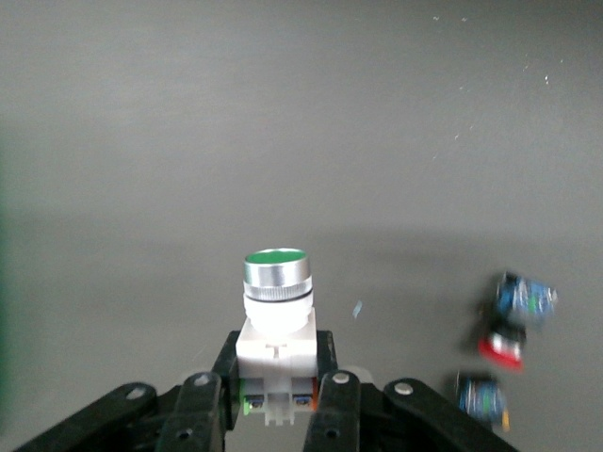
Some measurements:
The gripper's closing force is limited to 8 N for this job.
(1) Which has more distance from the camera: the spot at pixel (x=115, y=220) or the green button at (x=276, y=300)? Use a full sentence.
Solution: Between the green button at (x=276, y=300) and the spot at pixel (x=115, y=220), the object deeper in the scene is the spot at pixel (x=115, y=220).
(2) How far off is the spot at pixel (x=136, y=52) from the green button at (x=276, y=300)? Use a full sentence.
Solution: The vector from the green button at (x=276, y=300) to the spot at pixel (x=136, y=52) has a length of 272 millimetres.
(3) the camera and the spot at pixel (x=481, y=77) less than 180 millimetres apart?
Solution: no
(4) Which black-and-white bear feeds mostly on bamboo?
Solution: The giant panda
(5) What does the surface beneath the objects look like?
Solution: A plain grey surface
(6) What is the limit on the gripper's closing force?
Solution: 8 N
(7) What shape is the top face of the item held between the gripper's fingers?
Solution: Its top face is round.
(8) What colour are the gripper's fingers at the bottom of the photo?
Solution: Black
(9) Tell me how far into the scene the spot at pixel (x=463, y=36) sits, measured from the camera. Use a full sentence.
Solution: Looking through the camera, the spot at pixel (x=463, y=36) is about 298 millimetres away.
